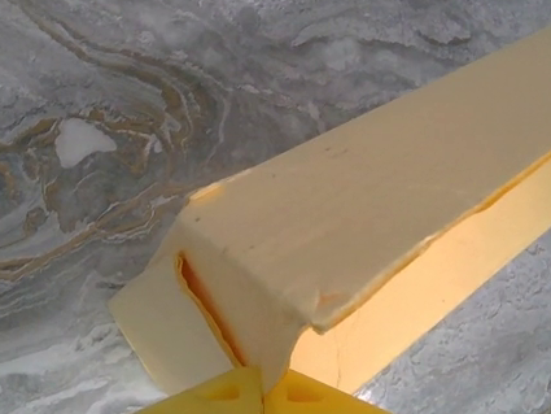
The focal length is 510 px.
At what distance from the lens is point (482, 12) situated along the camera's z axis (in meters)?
0.31

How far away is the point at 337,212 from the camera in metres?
0.09

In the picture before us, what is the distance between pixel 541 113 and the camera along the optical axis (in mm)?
108

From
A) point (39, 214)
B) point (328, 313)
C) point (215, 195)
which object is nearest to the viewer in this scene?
point (328, 313)

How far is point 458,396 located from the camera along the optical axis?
239mm

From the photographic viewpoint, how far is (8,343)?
16.4cm

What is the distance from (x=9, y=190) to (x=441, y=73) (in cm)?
22.2

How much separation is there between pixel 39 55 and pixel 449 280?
0.17 meters

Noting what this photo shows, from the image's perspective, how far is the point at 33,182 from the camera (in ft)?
0.58

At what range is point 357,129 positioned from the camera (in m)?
0.12

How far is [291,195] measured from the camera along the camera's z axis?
0.09 metres

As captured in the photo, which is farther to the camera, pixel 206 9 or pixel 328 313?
pixel 206 9

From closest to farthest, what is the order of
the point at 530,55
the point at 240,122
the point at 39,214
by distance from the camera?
the point at 530,55 < the point at 39,214 < the point at 240,122

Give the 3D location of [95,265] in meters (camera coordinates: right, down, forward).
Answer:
(-0.065, 0.021, 0.182)

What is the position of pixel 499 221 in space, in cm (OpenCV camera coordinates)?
(6.1, 0.4, 14.2)

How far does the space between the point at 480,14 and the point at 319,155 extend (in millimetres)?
249

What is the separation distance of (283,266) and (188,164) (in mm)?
137

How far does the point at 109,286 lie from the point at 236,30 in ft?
0.41

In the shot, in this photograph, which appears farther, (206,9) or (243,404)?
(206,9)

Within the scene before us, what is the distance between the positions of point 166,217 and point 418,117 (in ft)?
0.37

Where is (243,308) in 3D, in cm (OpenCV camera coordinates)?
(-0.5, 1.6, 8.1)

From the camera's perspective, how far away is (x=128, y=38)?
0.21 m

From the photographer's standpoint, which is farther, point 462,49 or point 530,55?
point 462,49
